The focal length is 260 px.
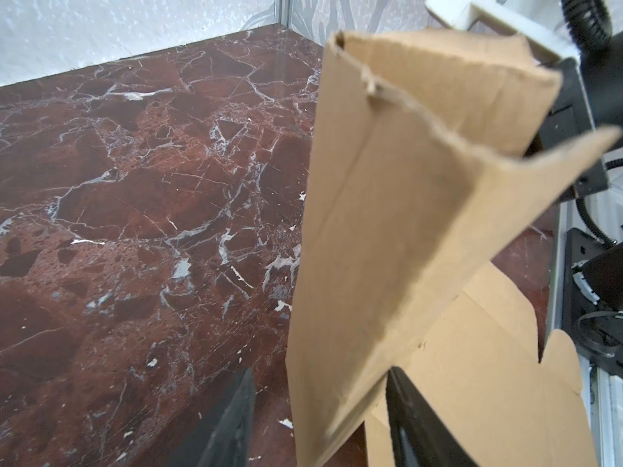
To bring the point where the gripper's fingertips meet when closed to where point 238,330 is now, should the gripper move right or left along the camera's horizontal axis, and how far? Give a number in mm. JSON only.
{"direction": "left", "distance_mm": 67}

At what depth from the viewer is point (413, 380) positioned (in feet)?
0.707

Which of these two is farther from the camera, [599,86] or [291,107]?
[291,107]

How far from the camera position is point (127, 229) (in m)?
0.271

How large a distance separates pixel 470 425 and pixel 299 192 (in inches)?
10.80

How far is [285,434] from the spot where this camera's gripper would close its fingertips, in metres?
0.136

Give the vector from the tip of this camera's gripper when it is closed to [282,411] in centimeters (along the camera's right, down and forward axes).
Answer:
(-2.5, 7.9, 10.8)

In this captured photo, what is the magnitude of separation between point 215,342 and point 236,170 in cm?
20.3

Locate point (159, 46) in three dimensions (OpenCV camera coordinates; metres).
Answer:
(-0.289, -0.335, 0.509)

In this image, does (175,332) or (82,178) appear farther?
(82,178)

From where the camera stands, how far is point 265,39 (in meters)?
0.595

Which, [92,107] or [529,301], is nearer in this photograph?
[529,301]

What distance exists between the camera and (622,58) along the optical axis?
124mm

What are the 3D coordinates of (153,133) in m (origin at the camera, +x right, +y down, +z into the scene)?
(-0.210, -0.125, 0.357)

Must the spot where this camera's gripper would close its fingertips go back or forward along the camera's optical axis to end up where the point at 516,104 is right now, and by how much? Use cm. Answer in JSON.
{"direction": "back", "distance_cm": 4.3}

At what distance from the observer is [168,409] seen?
0.195 meters

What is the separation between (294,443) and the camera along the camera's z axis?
0.194 m

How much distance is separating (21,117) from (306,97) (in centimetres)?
38.9

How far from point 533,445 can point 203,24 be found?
0.783 metres

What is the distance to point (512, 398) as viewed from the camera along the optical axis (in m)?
0.224

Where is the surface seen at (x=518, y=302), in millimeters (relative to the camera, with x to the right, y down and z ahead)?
(225, 70, 277)

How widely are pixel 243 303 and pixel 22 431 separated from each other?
15.4 centimetres

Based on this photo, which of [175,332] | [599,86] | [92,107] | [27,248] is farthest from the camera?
[92,107]

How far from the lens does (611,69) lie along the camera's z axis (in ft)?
0.413

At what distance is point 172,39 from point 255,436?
0.637m

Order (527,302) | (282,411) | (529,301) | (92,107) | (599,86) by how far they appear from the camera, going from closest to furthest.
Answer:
(599,86) < (282,411) < (527,302) < (529,301) < (92,107)

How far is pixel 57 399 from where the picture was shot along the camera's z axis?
189mm
